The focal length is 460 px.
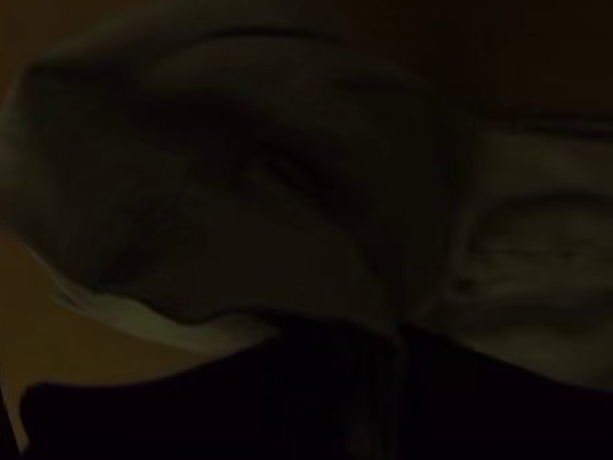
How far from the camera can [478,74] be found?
0.252 m

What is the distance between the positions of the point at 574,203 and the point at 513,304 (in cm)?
6.1

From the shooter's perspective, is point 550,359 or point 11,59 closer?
point 550,359

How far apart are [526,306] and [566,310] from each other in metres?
0.023

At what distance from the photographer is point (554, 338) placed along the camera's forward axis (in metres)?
0.201

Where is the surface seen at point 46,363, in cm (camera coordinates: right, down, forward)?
(-18.0, 9.2, 27.2)

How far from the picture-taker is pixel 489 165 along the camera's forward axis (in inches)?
8.27

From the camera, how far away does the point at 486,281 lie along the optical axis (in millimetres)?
204

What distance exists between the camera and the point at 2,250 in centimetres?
27.7

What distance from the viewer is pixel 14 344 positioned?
0.903 ft

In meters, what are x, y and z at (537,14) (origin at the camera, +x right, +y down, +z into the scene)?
(0.147, -0.141, 0.249)

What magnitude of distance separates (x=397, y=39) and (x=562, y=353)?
7.94 inches

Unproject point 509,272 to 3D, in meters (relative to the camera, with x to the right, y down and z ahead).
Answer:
(0.095, 0.021, 0.203)

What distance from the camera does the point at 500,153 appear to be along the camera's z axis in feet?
0.689

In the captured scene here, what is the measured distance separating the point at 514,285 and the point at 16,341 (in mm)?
319

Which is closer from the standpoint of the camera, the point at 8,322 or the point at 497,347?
the point at 497,347

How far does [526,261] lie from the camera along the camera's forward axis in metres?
0.203

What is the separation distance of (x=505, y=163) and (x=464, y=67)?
0.258 feet

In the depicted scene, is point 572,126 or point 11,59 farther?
point 11,59

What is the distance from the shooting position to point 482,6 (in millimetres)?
253

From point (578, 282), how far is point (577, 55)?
0.152 m
